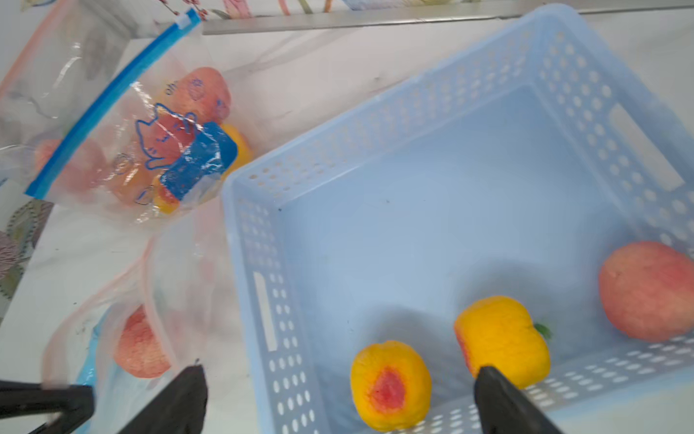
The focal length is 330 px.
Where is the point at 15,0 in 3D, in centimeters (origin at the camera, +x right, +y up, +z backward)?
(-52.5, 31.8, -48.3)

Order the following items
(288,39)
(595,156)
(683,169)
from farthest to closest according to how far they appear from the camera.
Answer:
(288,39) → (595,156) → (683,169)

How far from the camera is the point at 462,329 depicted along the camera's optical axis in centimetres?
25.5

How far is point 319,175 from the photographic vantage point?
1.173 feet

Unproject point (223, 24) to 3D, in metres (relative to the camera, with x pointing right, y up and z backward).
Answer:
(-0.208, 0.303, -0.530)

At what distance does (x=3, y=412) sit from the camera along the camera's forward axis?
0.170m

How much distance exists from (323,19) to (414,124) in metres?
0.247

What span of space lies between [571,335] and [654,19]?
294mm

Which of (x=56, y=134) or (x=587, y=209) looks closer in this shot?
(x=587, y=209)

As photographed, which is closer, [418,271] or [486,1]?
[418,271]

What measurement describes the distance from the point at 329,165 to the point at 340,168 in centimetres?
1.7

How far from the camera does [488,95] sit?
1.068 ft

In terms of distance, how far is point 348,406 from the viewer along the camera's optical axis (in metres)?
0.310

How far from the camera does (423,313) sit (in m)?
0.310

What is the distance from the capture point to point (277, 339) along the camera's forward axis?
0.297 meters

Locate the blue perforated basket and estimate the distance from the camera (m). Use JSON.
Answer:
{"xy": [538, 53], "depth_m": 0.291}

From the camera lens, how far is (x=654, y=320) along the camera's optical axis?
0.220 m

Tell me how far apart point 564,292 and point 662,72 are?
21.2 cm

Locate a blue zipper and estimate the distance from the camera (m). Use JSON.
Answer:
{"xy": [109, 99], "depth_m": 0.320}
